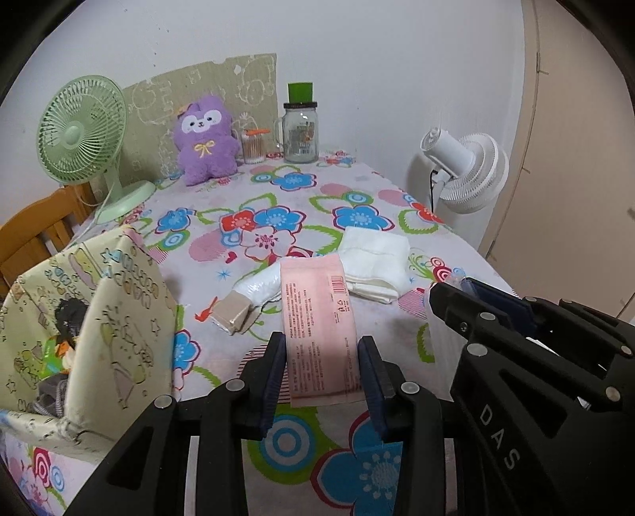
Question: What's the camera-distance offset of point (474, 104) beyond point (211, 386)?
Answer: Approx. 0.469 meters.

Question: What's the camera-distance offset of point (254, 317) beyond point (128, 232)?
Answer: Approx. 0.071 meters.

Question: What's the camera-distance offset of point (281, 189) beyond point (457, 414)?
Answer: Approx. 0.341 meters.

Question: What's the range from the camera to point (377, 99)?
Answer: Approx. 0.572 meters.

